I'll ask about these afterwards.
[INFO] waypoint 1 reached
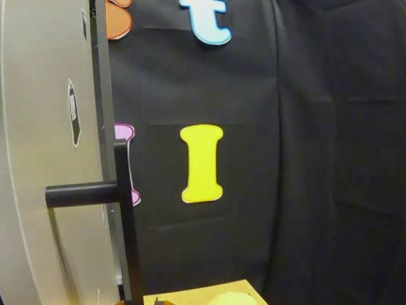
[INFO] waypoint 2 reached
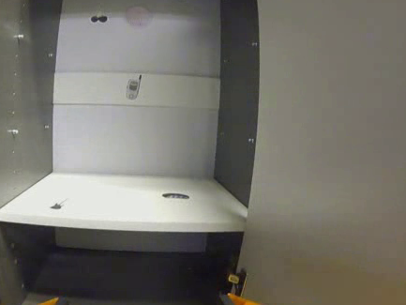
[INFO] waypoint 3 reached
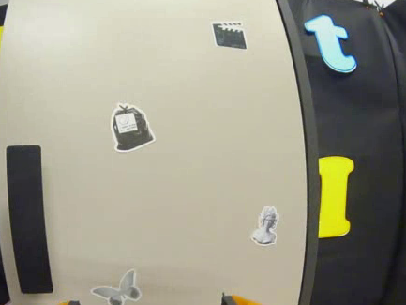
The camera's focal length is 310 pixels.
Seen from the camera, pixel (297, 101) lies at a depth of 0.396 metres.
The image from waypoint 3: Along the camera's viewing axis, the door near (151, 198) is 0.318 metres out.
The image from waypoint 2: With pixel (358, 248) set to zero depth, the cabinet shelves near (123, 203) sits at 0.215 metres.
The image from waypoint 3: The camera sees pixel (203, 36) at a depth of 0.361 metres.
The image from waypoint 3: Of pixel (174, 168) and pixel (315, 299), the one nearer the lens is pixel (174, 168).
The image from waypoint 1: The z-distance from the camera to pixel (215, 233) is 1.157 metres.
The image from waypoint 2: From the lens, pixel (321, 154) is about 0.275 metres away.
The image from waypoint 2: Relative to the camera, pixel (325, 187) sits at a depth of 0.267 metres.
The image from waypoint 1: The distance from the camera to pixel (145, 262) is 1.044 metres.
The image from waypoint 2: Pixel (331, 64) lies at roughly 0.255 metres from the camera.
